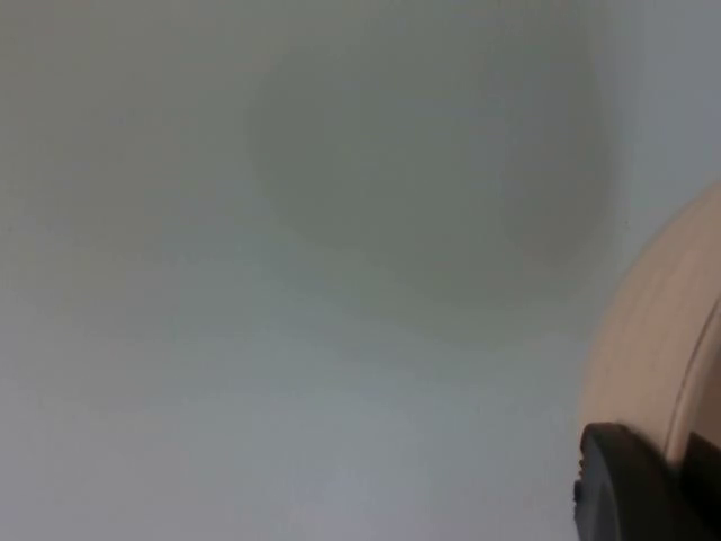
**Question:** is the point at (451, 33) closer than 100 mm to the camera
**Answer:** nope

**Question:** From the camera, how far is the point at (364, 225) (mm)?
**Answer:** 248 mm

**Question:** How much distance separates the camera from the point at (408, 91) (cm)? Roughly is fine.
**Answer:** 25 cm

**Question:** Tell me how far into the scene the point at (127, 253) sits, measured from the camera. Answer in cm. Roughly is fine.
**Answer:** 22 cm

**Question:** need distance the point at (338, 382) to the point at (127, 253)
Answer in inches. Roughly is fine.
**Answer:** 3 in

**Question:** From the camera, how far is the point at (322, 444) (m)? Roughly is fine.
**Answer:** 0.25 m

